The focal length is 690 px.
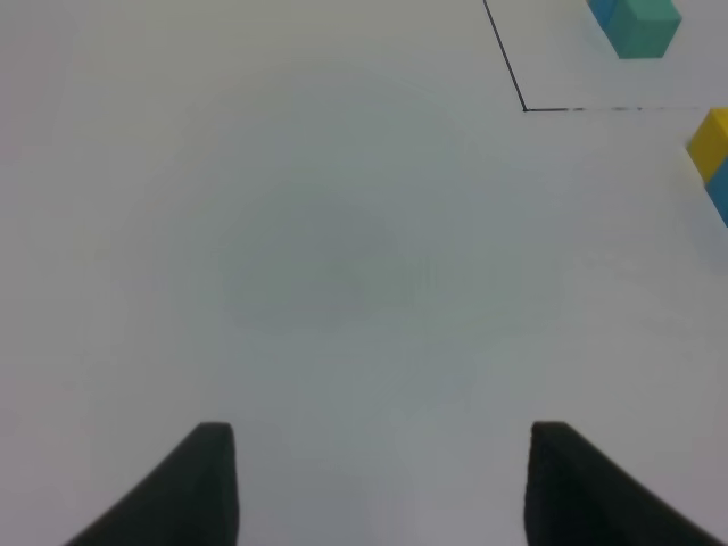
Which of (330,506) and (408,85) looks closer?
(330,506)

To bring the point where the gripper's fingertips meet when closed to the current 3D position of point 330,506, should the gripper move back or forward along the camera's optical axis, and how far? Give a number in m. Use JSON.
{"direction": "forward", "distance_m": 0.218}

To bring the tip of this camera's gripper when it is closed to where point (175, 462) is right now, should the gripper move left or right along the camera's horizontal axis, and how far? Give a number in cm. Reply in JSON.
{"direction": "left", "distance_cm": 3.2}

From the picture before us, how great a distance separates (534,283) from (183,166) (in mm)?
251

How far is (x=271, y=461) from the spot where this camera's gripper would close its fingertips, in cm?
24.5

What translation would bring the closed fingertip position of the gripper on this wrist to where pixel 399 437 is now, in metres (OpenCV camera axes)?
(0.012, 0.055, 0.243)

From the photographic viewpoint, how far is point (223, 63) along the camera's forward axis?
0.556m

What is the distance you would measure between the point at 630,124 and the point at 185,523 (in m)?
0.523

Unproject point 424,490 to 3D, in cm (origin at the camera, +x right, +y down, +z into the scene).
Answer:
(2.8, 10.8, 35.0)

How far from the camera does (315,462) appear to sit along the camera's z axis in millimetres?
355

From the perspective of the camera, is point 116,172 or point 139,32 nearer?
point 116,172

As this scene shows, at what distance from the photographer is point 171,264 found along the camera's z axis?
1.406 ft

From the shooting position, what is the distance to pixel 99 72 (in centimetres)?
53.9

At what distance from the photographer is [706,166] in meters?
0.501

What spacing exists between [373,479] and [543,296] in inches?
6.35

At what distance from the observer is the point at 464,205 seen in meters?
0.477

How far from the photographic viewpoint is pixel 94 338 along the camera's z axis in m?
0.392

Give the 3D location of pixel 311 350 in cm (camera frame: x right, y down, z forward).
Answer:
(-3.4, 4.2, 39.7)

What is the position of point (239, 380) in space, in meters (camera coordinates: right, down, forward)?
(-0.072, 0.057, 0.382)

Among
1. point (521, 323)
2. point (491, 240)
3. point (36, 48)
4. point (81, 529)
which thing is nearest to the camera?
point (81, 529)

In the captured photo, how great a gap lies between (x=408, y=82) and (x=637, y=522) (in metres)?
0.505

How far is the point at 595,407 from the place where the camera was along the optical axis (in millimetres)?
386

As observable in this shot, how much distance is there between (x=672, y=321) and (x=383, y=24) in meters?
0.349

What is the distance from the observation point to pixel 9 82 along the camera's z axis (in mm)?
525

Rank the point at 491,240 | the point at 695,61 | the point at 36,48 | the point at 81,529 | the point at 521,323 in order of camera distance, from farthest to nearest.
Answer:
1. the point at 695,61
2. the point at 36,48
3. the point at 491,240
4. the point at 521,323
5. the point at 81,529

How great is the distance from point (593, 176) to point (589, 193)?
0.061ft

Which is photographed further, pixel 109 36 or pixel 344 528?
pixel 109 36
